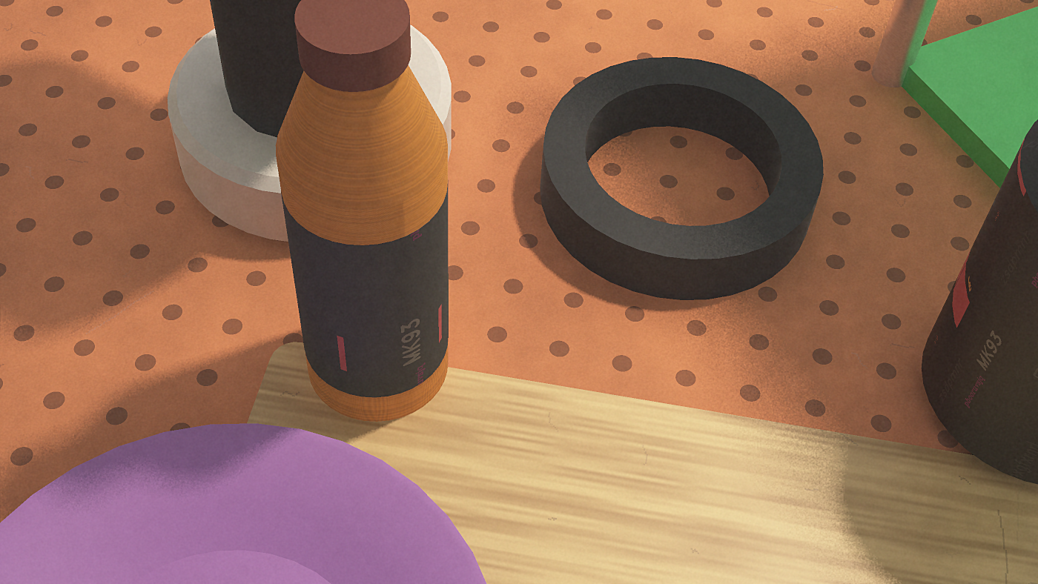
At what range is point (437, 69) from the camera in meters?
0.513

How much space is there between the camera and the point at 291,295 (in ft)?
1.592

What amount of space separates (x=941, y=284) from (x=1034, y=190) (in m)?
0.126

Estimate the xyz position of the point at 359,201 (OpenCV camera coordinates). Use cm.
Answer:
(-4.4, -2.5, 36.5)

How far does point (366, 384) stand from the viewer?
0.434 metres

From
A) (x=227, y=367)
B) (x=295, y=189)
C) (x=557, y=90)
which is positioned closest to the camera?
(x=295, y=189)

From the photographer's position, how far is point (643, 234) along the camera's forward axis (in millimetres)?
479

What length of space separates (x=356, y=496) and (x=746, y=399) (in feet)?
0.470

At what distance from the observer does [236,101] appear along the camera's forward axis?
1.594 ft

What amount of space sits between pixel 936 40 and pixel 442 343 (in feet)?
0.949

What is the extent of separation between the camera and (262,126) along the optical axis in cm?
48.4

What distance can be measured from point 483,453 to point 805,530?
0.110 meters

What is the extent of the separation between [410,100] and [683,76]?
0.201 metres

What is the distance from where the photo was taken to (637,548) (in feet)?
1.398

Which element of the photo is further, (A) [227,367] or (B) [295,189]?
(A) [227,367]

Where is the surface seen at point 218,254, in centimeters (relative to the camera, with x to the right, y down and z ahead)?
(-11.3, -1.4, 49.6)

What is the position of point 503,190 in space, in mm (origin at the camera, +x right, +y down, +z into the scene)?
(-6, -40, 522)

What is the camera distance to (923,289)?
499 mm

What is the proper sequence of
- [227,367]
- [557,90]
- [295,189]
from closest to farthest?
[295,189], [227,367], [557,90]

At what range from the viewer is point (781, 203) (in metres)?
0.491

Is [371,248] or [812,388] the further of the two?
[812,388]
